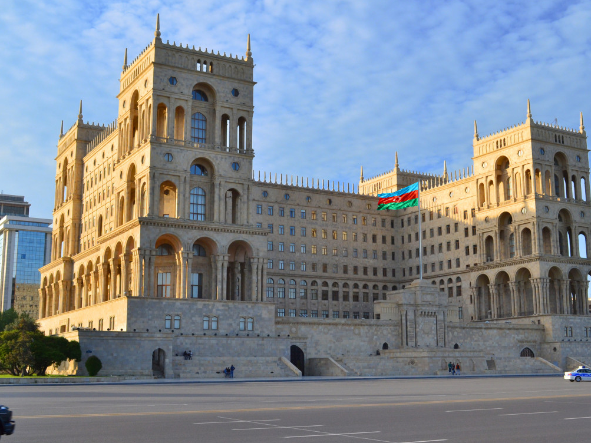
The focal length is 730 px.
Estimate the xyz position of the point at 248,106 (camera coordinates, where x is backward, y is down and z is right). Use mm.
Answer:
(-77182, -12028, -4877)

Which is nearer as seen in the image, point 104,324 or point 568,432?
point 568,432

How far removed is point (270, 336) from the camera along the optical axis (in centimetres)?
7014

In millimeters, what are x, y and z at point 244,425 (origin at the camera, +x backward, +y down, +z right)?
(-20586, 5691, -1431)

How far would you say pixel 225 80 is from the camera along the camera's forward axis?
252 feet

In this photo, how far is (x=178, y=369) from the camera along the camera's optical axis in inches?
2435

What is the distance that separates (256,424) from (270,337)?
4957cm

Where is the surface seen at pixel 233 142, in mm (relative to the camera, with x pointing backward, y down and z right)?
(-76177, -8142, -6394)

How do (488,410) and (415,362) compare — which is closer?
(488,410)

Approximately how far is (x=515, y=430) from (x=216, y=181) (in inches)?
2258

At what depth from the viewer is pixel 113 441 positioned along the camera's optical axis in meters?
17.1

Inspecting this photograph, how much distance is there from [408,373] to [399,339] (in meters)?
7.28

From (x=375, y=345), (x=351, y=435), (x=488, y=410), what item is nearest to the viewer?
(x=351, y=435)

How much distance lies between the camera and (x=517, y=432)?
1841 cm

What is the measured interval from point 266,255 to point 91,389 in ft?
108

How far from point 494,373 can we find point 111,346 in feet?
128

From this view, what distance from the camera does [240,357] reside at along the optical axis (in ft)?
221

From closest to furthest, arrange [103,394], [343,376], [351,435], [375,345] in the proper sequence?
[351,435] < [103,394] < [343,376] < [375,345]

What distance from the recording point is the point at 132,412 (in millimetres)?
24677

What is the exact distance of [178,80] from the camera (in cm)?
7453

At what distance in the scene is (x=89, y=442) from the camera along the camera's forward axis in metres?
16.9

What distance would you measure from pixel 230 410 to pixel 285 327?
47.3 m

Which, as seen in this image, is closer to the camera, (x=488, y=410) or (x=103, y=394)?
(x=488, y=410)
